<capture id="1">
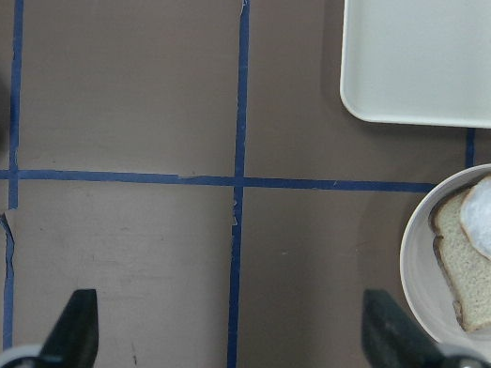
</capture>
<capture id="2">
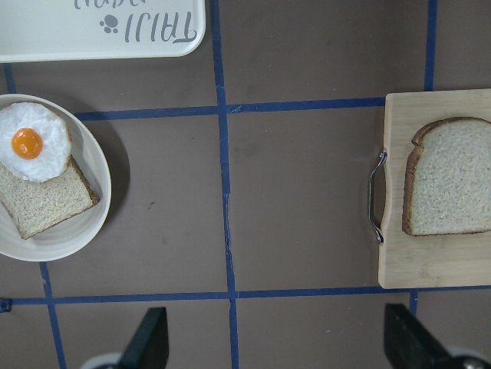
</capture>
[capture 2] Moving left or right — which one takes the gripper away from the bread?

left

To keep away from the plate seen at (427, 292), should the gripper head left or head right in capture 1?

left

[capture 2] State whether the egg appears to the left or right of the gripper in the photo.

left

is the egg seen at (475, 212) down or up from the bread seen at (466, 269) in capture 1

up

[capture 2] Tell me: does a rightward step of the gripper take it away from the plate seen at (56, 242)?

yep

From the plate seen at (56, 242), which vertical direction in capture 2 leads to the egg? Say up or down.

up

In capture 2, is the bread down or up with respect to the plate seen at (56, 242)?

up

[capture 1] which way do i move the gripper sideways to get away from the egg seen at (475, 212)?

left

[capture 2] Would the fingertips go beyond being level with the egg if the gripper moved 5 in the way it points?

nope

